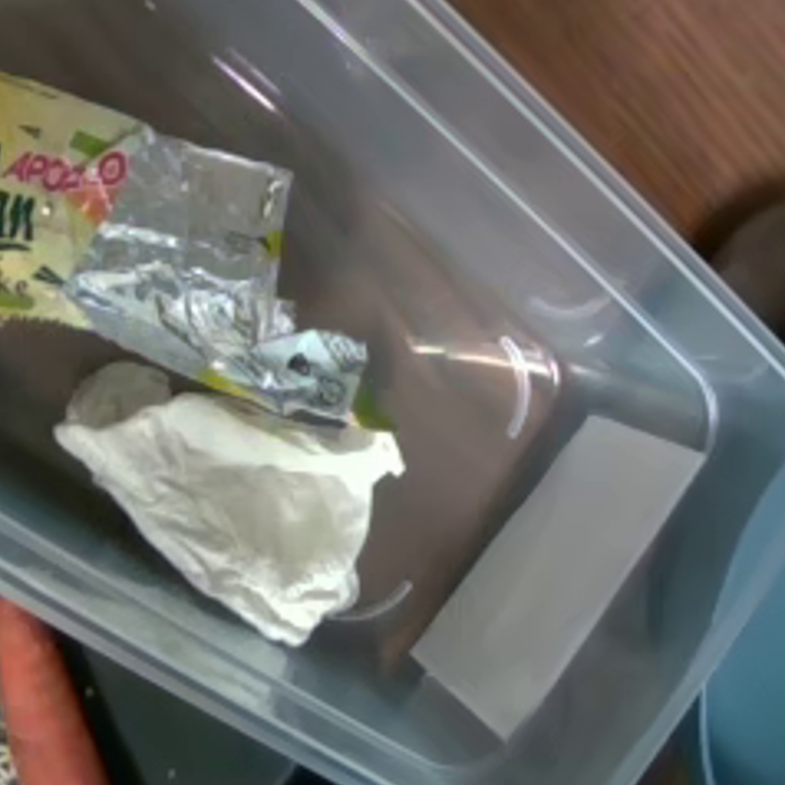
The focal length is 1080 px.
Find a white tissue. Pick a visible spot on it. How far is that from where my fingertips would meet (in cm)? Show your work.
Where the fingertips would meet: at (289, 784), depth ~ 9.5 cm
White tissue: at (239, 483), depth ~ 26.2 cm
Forward = object depth - fingertip depth = 26.2 - 9.5 = 16.7 cm
Right of the fingertips ~ -1.4 cm
Down from the fingertips ~ -1.5 cm
Straight-line distance = sqrt(forward**2 + right**2 + down**2) = sqrt(16.7**2 + (-1.4)**2 + (-1.5)**2) = 16.8 cm
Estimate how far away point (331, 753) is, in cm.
21.6
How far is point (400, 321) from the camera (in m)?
0.314
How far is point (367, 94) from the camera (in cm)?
26.9
